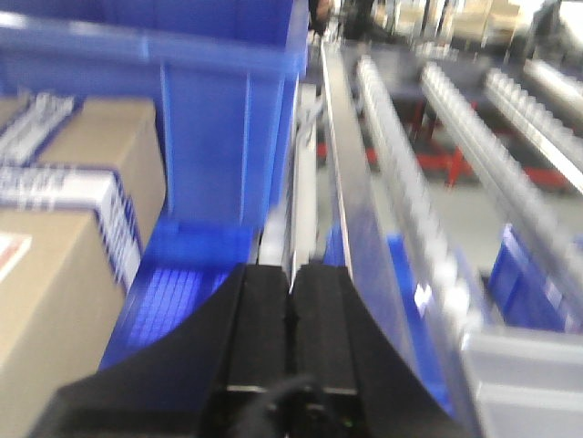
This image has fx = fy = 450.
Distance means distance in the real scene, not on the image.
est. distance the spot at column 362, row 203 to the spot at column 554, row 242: 22.4 cm.
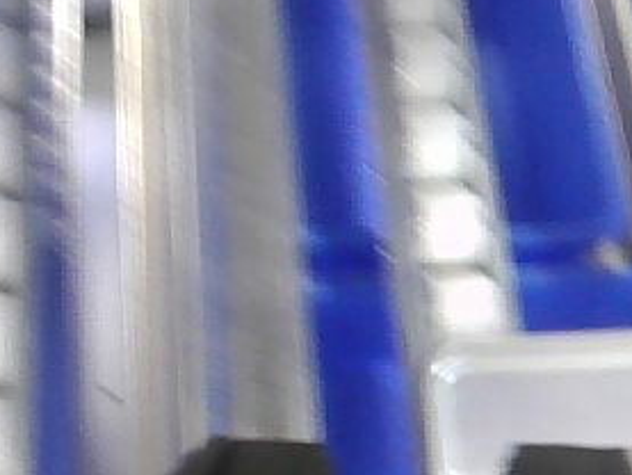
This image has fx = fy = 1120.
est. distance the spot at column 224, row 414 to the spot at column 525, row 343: 10.1 cm.
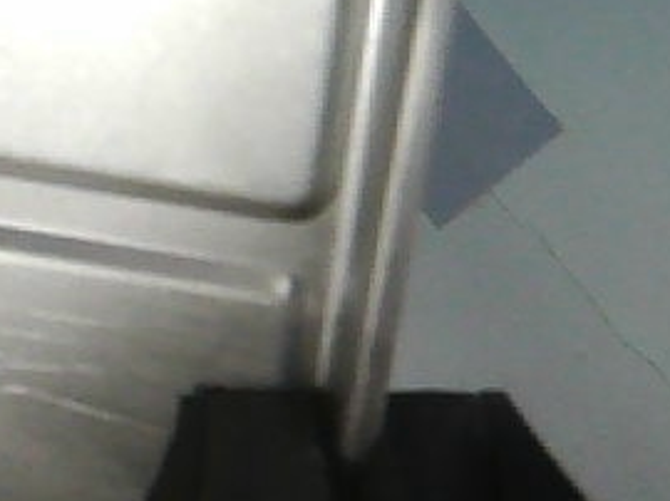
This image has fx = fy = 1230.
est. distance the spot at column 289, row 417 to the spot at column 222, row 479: 1.1 cm.
